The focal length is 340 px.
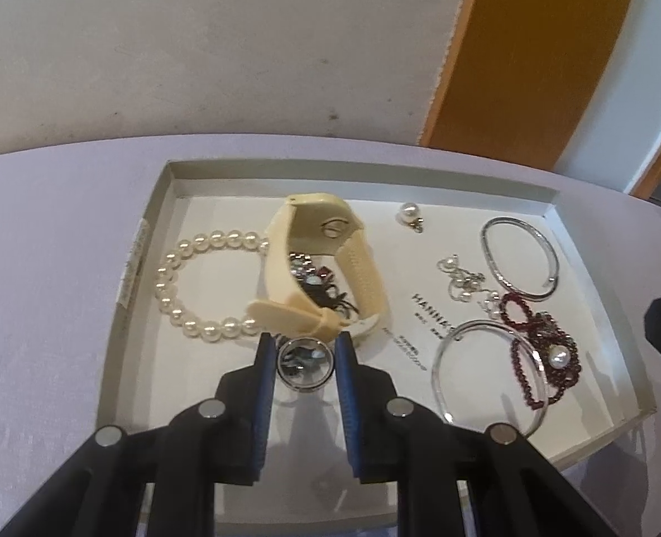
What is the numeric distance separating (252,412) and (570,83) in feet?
1.146

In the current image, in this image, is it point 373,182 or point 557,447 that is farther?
point 373,182

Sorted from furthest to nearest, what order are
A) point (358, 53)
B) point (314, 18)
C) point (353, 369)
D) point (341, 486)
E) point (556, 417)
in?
point (358, 53), point (314, 18), point (556, 417), point (341, 486), point (353, 369)

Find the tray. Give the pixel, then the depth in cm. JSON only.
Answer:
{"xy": [550, 206], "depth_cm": 24.4}

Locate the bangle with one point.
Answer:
[492,376]

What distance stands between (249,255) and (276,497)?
0.124 metres

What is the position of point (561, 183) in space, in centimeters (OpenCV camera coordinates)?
(25.2, -8.9, 30.0)

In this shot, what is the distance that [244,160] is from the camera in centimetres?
19.4

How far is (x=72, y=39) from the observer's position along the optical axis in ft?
0.548

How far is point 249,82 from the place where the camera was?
9.37 inches

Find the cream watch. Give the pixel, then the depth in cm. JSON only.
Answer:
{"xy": [327, 264], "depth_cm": 18.8}

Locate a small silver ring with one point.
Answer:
[303,363]

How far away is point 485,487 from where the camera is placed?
0.190 ft

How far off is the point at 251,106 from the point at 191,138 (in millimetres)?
57

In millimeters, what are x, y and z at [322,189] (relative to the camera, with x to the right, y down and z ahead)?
(-5, -51, 215)

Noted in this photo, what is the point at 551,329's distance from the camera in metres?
0.178

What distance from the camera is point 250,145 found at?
247 millimetres

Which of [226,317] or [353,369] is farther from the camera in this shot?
[226,317]

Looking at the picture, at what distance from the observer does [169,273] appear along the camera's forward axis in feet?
0.539

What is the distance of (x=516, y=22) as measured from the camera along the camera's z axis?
184 mm

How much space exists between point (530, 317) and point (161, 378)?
0.209 meters
